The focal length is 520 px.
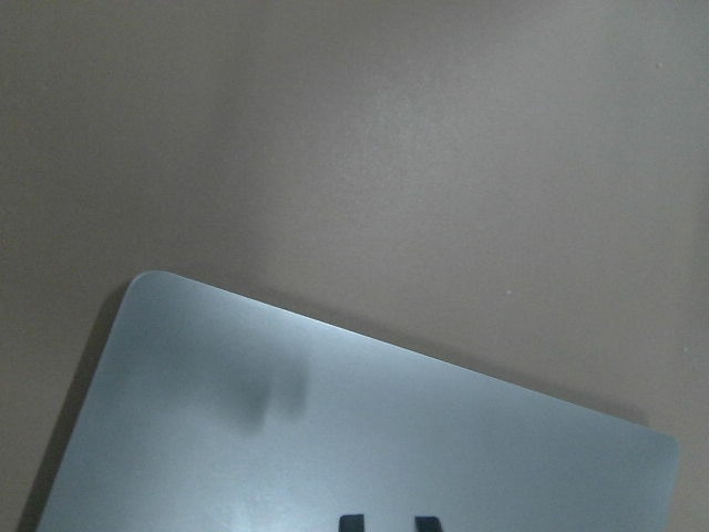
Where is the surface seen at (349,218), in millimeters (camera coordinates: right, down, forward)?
(-2, -22, 229)

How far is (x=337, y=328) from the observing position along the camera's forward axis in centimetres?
21.5

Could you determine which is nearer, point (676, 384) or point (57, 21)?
point (57, 21)

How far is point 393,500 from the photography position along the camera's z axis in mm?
222

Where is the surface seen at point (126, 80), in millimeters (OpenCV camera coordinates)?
(-86, -71, 193)

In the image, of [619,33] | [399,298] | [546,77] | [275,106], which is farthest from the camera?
[619,33]

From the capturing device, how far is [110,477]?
0.18m

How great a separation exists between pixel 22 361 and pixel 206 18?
14.6 centimetres

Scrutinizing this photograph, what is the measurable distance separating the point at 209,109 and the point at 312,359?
0.11 metres

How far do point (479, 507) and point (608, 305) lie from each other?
0.14m

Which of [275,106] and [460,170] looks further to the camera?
[460,170]

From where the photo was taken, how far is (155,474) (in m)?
0.18

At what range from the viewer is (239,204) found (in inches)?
8.22

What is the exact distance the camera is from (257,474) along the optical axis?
0.653ft

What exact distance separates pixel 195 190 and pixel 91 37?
6.6 cm

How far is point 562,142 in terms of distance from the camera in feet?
0.93

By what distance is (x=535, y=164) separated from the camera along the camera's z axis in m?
0.28

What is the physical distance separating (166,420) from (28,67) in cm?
13.4

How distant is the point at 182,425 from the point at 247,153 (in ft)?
0.36

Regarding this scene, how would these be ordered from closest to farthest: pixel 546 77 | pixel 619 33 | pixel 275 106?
1. pixel 275 106
2. pixel 546 77
3. pixel 619 33

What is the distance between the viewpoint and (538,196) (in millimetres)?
275

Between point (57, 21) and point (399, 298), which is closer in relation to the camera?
point (57, 21)

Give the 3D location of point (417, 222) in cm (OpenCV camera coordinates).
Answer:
(2.9, -2.2, 24.3)
